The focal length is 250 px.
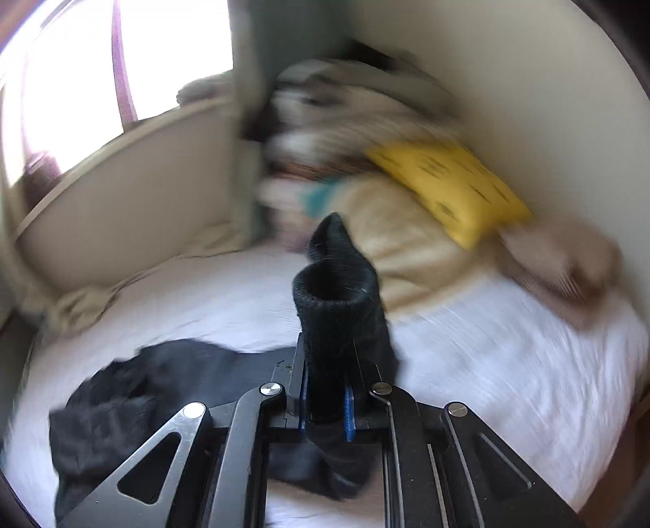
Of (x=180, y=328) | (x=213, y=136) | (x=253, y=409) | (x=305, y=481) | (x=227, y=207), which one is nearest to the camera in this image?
(x=253, y=409)

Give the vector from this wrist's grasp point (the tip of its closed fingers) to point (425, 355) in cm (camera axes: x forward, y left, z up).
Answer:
(18.4, -14.0, -6.9)

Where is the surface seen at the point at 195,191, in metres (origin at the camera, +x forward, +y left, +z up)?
(0.826, 0.478, 0.327)

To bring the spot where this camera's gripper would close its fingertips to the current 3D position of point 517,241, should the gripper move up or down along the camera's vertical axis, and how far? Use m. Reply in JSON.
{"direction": "up", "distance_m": 0.100}

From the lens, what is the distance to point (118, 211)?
718 mm

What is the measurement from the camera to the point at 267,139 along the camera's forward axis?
625mm

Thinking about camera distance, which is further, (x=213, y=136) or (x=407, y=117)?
(x=213, y=136)

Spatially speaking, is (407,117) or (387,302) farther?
(407,117)

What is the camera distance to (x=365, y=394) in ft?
0.253

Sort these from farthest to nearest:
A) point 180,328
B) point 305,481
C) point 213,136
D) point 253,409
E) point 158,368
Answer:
1. point 213,136
2. point 180,328
3. point 158,368
4. point 305,481
5. point 253,409

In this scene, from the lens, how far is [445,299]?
0.383 m

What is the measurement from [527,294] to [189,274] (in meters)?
0.893

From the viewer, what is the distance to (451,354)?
0.299 m

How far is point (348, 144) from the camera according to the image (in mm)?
516

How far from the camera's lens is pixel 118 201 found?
2.298 feet

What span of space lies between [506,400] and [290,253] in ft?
1.942

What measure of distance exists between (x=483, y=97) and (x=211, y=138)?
89.7 centimetres

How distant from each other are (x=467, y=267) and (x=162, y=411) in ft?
1.902

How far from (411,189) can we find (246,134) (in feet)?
1.636

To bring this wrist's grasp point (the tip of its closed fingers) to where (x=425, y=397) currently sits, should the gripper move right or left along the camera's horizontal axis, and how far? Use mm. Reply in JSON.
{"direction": "right", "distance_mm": 123}

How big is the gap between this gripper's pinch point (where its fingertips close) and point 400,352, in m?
0.241

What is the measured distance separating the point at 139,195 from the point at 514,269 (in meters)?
1.142

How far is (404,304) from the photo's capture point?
397 millimetres

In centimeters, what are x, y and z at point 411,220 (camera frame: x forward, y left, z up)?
(47.4, -17.8, 11.5)

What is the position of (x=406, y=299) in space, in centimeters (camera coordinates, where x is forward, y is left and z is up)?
(39.7, -13.8, -3.4)

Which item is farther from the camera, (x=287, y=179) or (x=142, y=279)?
(x=142, y=279)

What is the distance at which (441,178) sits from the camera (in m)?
0.423
